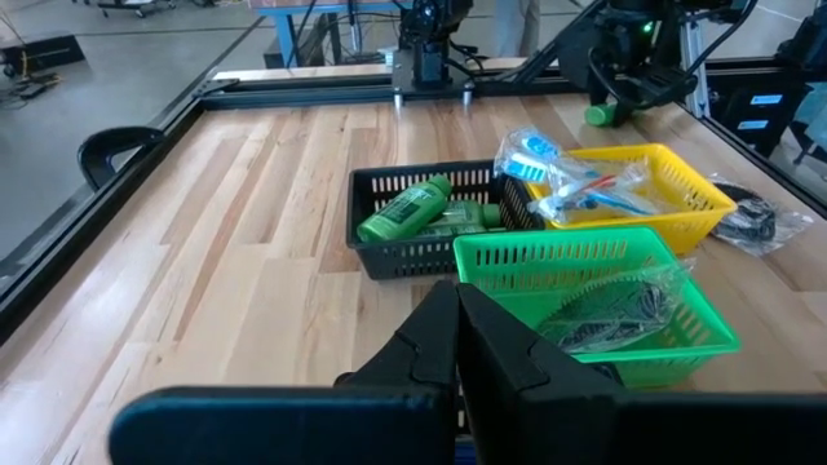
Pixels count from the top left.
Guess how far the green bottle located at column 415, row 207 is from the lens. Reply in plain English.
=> It's about 14.0 in away.
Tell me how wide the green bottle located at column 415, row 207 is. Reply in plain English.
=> Best guess: 1.4 in.
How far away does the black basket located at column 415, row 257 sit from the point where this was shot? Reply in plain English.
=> 13.6 in or so.
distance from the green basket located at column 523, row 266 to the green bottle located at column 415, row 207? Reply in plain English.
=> ~4.0 in
